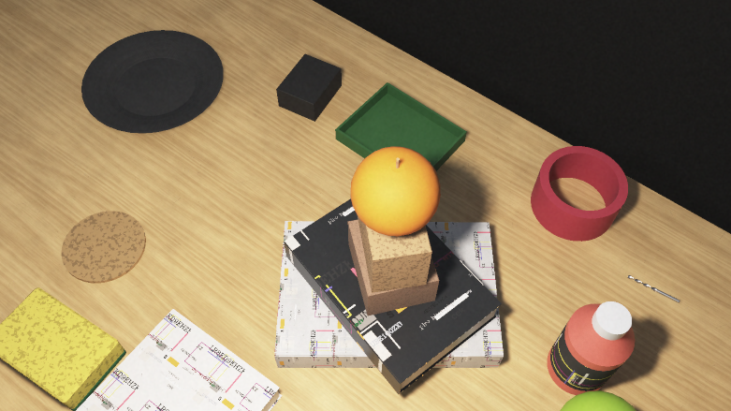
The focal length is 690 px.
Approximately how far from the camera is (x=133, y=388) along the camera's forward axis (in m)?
0.640

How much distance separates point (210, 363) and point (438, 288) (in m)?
0.226

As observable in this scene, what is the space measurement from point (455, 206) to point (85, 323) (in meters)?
0.401

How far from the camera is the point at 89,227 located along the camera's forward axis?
2.478 feet

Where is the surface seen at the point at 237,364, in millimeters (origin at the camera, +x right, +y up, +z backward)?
(-120, -149, -652)

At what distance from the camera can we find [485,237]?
71.9cm

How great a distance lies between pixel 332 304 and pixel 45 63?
1.720ft

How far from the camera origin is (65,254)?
738mm

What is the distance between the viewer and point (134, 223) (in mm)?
759

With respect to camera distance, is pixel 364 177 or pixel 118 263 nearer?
pixel 364 177

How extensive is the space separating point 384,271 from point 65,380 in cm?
31.4

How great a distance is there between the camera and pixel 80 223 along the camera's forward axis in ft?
2.488

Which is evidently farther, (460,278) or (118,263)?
(118,263)

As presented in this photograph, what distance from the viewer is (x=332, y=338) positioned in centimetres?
65.8

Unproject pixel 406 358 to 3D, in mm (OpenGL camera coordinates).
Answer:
(37, -136, -616)

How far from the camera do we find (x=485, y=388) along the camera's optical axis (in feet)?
2.183

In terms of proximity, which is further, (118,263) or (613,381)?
(118,263)
